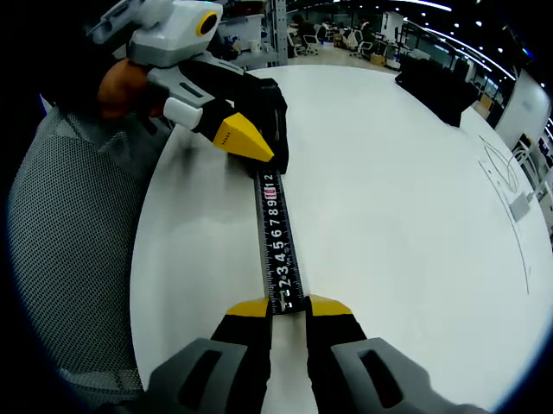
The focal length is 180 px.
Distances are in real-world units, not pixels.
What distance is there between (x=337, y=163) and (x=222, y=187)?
12.6cm

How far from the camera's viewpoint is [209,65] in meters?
0.13

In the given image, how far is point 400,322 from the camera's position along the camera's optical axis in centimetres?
10.6

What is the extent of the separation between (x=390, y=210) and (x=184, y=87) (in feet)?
0.71

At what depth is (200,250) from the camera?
0.15 metres

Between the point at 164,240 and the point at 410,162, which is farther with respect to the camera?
the point at 410,162

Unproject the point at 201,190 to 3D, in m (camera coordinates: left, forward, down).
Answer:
(0.088, 0.182, -0.024)

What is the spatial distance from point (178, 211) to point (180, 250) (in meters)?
0.04

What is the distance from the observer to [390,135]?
219mm

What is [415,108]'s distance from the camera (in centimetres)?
27.9

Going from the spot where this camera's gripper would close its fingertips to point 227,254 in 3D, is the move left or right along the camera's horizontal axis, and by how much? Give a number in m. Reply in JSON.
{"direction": "left", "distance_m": 0.051}

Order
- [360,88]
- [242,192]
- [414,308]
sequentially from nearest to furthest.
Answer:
[414,308] < [242,192] < [360,88]

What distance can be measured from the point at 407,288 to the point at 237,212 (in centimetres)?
16.7

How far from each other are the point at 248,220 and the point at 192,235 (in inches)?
2.22

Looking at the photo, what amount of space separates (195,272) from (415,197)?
231 mm

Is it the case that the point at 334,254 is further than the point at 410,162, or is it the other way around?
the point at 410,162

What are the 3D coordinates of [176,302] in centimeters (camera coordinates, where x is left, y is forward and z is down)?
(9.2, 12.4, 7.7)

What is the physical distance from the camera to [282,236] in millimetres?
137

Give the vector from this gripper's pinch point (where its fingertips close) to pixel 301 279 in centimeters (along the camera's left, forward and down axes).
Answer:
(-1.0, 0.7, -1.1)

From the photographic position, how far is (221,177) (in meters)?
0.19

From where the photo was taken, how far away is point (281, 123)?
14.1 centimetres

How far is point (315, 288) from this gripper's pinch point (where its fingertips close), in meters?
0.02

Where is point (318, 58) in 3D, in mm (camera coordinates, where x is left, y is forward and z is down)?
(-721, 2768, -3224)

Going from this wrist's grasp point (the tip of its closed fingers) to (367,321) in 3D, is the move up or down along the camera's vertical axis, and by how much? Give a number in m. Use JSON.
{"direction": "down", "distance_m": 0.022}

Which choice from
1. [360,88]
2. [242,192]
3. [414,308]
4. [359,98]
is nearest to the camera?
[414,308]

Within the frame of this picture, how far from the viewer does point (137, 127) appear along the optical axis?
0.642 ft

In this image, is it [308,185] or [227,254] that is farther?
[308,185]
